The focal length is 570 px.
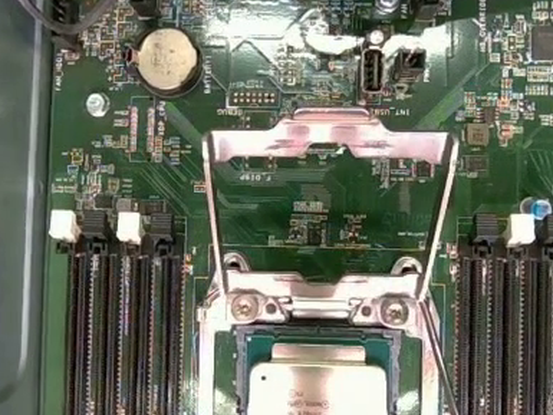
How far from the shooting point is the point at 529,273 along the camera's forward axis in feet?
0.573

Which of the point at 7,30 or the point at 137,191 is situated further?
the point at 137,191

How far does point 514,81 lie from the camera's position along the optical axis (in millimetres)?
182

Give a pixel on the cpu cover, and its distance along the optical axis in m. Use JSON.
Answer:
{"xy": [332, 140], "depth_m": 0.136}

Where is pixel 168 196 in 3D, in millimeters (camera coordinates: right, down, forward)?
(-35, -4, 185)

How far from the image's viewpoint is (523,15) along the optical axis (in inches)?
7.18

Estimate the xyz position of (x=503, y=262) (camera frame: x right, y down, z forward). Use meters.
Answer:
(0.070, 0.017, 0.176)

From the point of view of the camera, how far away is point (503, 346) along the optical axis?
176mm

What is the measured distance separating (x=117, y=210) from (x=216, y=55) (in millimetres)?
60

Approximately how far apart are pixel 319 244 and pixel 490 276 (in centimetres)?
5.4

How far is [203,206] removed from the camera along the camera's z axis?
18.5cm

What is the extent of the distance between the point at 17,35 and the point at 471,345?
16.9 cm

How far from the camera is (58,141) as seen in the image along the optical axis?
187 mm

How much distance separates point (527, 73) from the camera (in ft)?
0.596

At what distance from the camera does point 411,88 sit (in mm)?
183

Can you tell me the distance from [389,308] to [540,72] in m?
0.089
